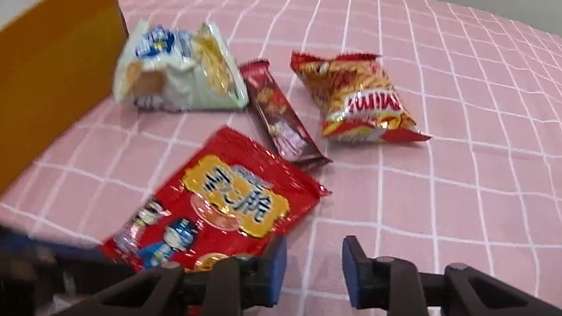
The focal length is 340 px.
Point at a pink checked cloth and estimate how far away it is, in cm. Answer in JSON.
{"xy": [478, 153], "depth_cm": 24.5}
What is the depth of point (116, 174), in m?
0.210
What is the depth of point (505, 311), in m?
0.061
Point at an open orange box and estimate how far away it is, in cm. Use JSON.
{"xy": [38, 59], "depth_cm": 17.7}
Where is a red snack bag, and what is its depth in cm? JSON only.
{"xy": [231, 203], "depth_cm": 18.2}
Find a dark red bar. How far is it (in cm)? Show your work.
Position in the image: (280, 113)
Endpoints: (264, 126), (293, 108)
Apparent size = sqrt((293 - 264)^2 + (126 - 108)^2) = 34 px
Real size: about 2.5 cm
Depth = focal length * real size / apparent size = 340 * 2.5 / 34 = 25.0 cm
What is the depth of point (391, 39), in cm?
33.9
